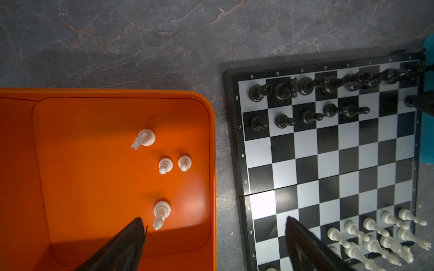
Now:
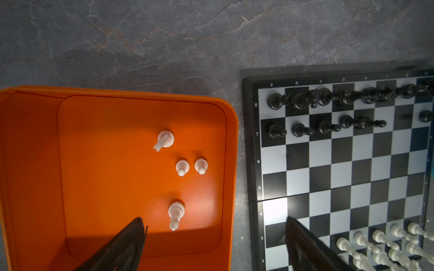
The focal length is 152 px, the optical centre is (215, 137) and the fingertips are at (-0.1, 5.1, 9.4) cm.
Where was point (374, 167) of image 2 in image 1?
[362, 155]
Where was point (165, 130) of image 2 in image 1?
[145, 128]
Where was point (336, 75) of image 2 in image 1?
[318, 63]
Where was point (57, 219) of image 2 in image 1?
[39, 225]
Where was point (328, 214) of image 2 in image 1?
[317, 204]
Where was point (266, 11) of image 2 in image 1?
[244, 2]
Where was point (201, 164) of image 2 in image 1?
[184, 161]
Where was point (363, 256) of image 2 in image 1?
[354, 245]
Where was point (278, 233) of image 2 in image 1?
[267, 227]
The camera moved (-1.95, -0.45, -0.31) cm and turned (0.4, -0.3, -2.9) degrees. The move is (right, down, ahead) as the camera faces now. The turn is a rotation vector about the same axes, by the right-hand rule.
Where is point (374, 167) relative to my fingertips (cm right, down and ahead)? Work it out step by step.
Match in image 1: (362, 155)
Lens distortion: small, but non-square pixels can throw off triangulation
Estimated depth ≈ 20.9 cm
Right of the camera ≈ 22.0 cm
Down from the camera ≈ 3.8 cm
Offset = (right, down, depth) − fingertips = (22.0, 3.8, 20.9) − (-0.1, 5.1, 9.4) = (22.1, -1.3, 11.5) cm
Would closing now pinch that exact spot? no
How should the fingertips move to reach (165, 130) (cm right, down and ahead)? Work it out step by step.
Match in image 1: (145, 128)
Lens distortion: small
Without the rotation = (145, 128) rotated by (-0.4, 0.3, 2.9) degrees = (147, 126)
Disparity in x = 147 − 165 = -18 px
Pixels from centre = 147 − 215 = -68 px
Depth = (focal length × move right − pixels from centre × move ahead) / disparity = (152 × (-1.95) − (-68) × (-0.31)) / (-18) = (-296.4 − 21.08) / (-18) = -317.48 / (-18) = 17.6 cm
Right of the camera = (x − centre x) × depth / focal length = (165 − 215) × 17.6 / 152 = -5.8 cm
Down from the camera = (y − centre y) × depth / focal length = (130 − 137) × 17.6 / 152 = -0.8 cm
Offset = (right, down, depth) − fingertips = (-5.8, -0.8, 17.6) − (-0.1, 5.1, 9.4) = (-5.7, -5.9, 8.2) cm
Would closing now pinch that exact spot? no
